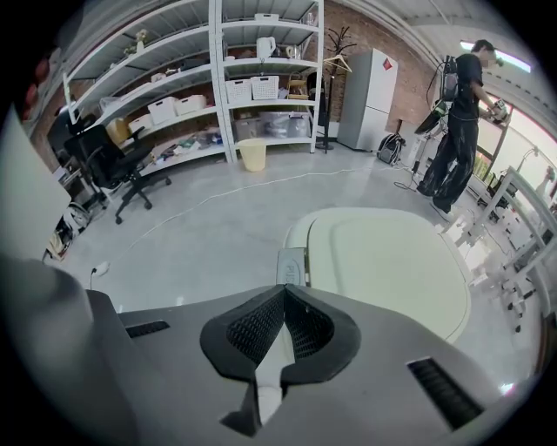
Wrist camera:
From the lens, pixel <278, 212> is about seventy-eight centimetres away.
From the lens, pixel <271, 220> is about seventy-four centimetres away.
From the lens, pixel <178, 239> is about sixty-four centimetres away.
From the lens, pixel <211, 133> is about one hundred forty-eight centimetres away.
From the lens, pixel <229, 199> is about eighty-eight centimetres away.
From the lens, pixel <392, 175> is about one hundred twenty-four centimetres away.
From the viewpoint of this photo, pixel <224, 105> is ninety-three centimetres away.
